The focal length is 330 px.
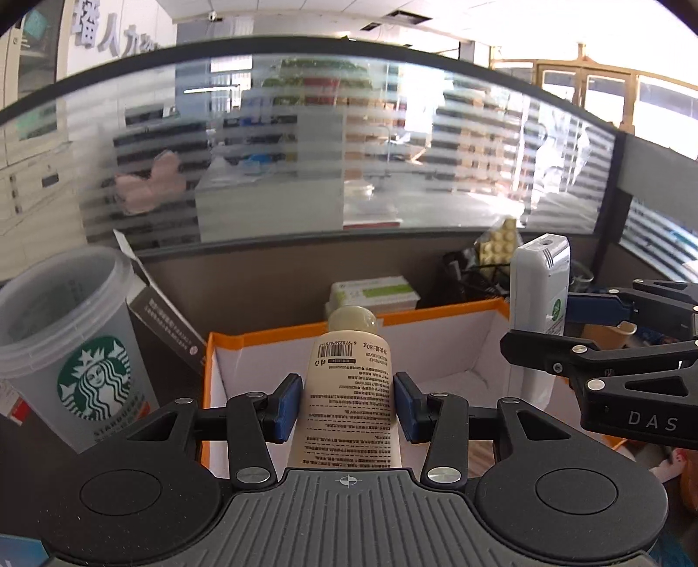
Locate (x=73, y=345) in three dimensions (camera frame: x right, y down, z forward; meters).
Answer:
(-0.175, 0.029, 0.149)

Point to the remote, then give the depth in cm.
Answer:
(539, 283), 13.5 cm

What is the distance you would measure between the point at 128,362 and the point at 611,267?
0.762 m

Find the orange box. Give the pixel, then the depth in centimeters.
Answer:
(436, 311), 29.5 centimeters

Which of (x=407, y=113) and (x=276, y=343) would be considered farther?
(x=407, y=113)

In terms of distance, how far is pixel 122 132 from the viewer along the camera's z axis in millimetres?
234

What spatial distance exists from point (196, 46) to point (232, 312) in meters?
0.301

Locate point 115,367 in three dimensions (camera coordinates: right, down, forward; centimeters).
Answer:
(-17.4, 5.0, 19.2)

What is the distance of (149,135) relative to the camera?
0.247 meters

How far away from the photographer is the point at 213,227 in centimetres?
32.2

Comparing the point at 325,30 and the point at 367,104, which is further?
the point at 325,30

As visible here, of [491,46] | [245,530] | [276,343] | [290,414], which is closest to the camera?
[245,530]

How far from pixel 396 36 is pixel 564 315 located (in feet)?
18.598

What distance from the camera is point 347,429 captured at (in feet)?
0.388

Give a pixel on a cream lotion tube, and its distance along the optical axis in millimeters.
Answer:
(349, 392), 127 millimeters

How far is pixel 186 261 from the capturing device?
0.324 m

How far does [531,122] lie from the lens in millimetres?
346

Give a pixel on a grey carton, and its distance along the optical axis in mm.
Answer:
(169, 314), 257 mm

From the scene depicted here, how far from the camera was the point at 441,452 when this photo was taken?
2.62 inches

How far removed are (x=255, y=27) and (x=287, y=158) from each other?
4.917 metres

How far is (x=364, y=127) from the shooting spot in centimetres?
30.8
